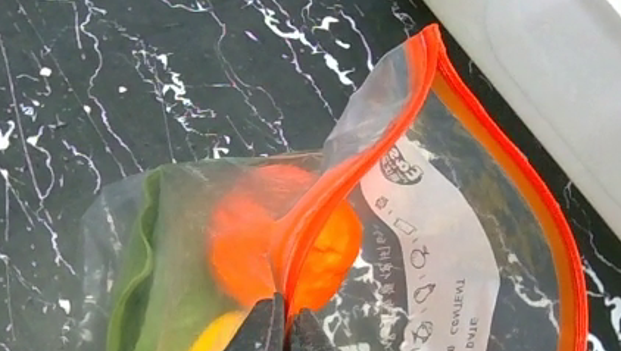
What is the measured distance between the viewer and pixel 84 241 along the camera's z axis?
0.374m

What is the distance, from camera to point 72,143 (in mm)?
396

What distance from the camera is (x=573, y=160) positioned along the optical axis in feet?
1.543

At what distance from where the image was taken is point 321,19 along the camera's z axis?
1.604 ft

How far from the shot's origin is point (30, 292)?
354mm

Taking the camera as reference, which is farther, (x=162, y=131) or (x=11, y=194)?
(x=162, y=131)

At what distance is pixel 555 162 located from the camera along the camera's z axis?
0.497 meters

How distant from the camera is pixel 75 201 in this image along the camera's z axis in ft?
1.255

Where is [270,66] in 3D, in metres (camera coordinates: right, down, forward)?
(-0.029, -0.076, 0.460)

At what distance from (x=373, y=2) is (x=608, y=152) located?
0.207 m

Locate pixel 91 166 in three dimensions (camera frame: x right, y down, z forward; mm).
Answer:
(-136, -5, 394)

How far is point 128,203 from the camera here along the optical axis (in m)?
0.388

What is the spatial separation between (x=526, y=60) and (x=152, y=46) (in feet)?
0.844

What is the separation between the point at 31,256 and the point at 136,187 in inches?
2.90

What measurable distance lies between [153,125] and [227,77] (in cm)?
6.4

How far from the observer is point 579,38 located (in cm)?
40.5

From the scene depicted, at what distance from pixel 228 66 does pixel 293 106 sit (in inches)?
2.07

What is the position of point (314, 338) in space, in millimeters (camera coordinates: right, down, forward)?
(1, 31, 118)

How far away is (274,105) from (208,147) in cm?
5.9

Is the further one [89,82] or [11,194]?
[89,82]
